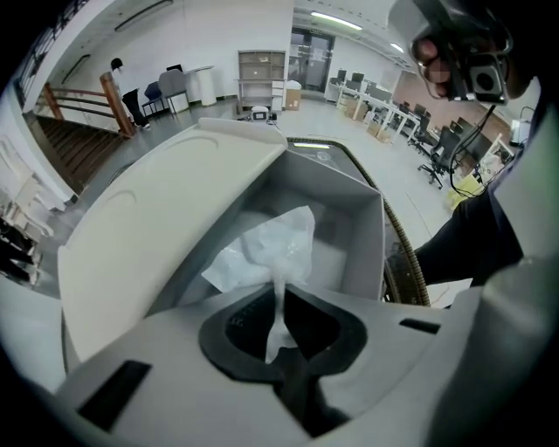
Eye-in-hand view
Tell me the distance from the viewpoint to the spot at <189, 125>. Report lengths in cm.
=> 127.1 cm
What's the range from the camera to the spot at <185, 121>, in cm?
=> 137.7 cm
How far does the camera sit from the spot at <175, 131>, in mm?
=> 1199 mm
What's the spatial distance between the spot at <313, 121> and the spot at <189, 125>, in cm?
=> 207.4 cm
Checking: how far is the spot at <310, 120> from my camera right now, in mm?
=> 2106 mm
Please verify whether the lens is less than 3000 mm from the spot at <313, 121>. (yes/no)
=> yes
